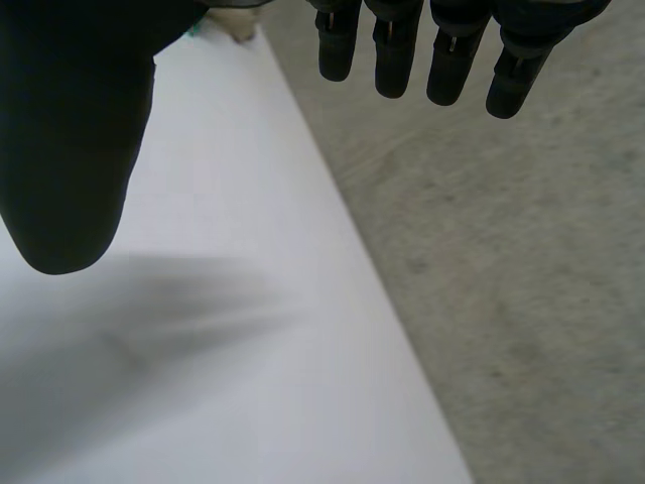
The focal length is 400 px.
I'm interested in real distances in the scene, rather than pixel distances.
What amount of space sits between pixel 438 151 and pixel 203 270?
479 millimetres

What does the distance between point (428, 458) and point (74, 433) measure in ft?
1.493

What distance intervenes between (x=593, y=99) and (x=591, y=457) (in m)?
0.502

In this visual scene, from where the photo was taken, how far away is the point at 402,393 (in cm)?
54.1

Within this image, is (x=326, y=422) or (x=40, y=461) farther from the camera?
(x=326, y=422)

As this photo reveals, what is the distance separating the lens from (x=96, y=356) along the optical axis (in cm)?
21.8

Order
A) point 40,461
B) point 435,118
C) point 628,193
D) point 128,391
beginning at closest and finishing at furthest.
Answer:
point 40,461 < point 128,391 < point 628,193 < point 435,118

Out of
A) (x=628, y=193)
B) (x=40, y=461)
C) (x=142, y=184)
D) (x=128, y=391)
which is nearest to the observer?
(x=40, y=461)

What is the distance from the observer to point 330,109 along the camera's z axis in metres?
0.760

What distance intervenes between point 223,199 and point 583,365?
0.538 m

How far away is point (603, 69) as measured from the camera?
558mm

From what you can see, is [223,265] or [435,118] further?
[435,118]

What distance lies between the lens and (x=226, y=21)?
60.8 centimetres

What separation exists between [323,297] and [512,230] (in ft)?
1.075

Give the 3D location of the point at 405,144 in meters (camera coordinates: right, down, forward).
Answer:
(0.150, -0.163, 0.688)

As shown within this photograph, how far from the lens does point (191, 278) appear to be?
30.7 centimetres

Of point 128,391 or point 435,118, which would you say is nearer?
point 128,391

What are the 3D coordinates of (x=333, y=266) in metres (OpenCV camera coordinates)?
(0.019, 0.038, 0.546)

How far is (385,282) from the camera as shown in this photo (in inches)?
27.24

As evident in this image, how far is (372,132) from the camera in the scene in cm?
71.8

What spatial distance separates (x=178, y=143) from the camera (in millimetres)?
382

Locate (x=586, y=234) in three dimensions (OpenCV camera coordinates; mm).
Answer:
(379, -6, 558)

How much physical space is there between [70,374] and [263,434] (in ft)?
0.476
